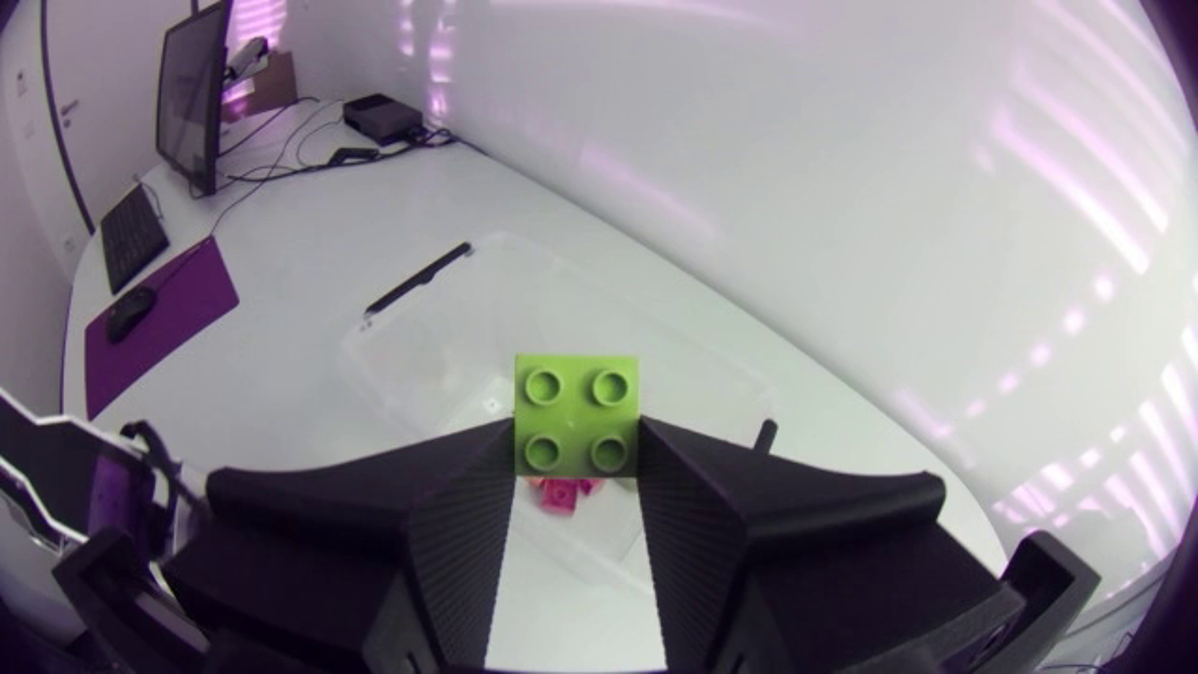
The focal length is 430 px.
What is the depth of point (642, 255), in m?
0.671
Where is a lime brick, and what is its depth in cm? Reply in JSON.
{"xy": [575, 405], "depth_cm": 10.1}
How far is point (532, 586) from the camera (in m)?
0.322
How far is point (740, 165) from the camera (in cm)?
52.4
